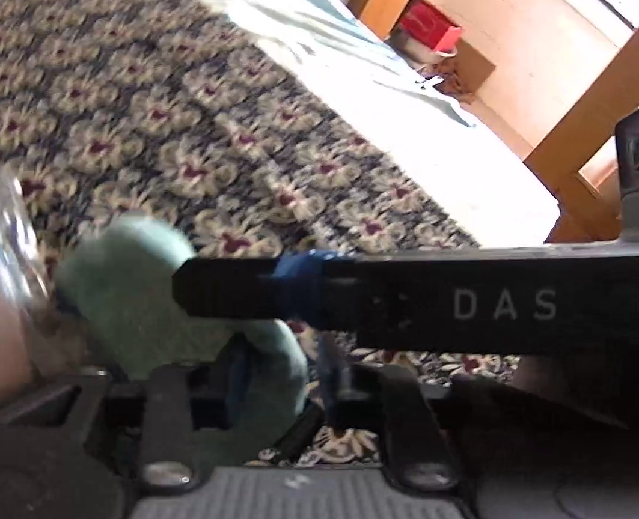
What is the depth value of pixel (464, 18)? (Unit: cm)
220.4

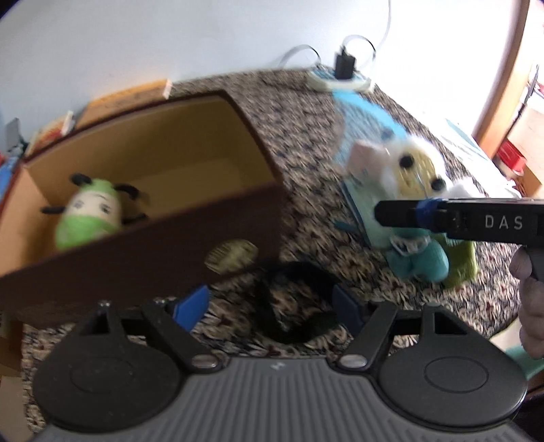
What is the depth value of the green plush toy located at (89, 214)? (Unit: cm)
20.0

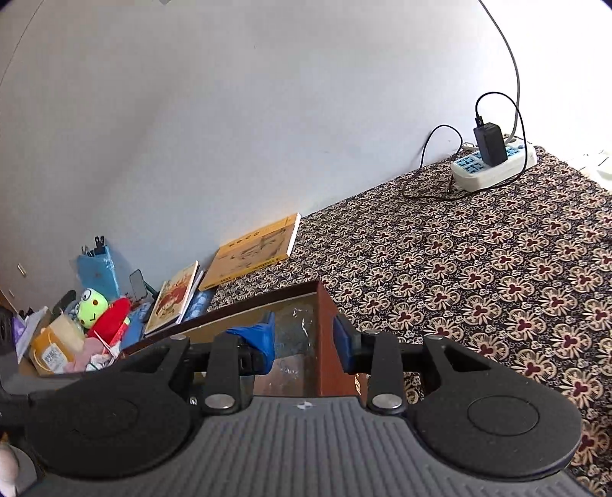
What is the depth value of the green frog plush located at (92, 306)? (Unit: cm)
69.1

